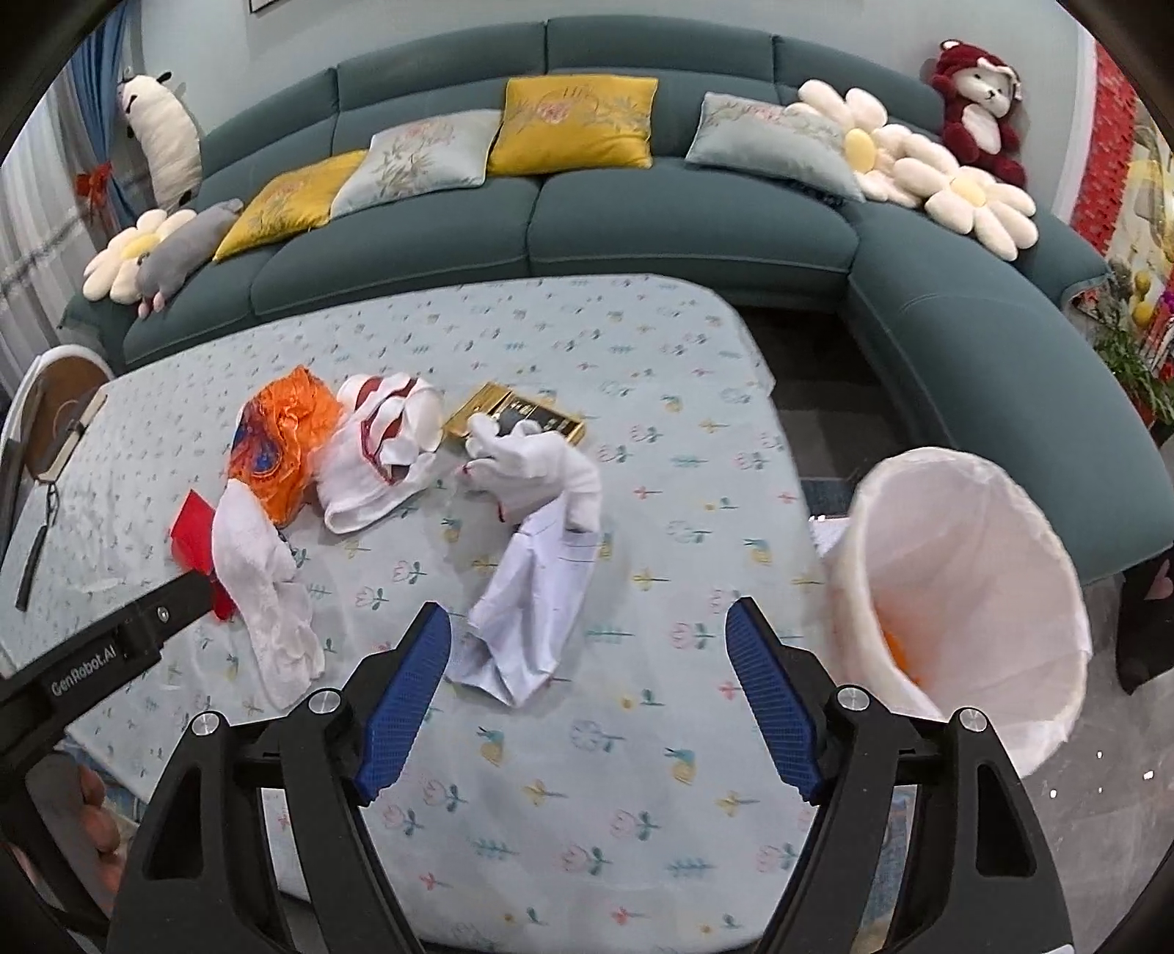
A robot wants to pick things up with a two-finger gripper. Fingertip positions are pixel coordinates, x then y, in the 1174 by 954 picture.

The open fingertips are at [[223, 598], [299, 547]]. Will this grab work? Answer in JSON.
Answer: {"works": true}

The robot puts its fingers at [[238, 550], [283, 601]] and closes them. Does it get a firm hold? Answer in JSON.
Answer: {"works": false, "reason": "too_narrow"}

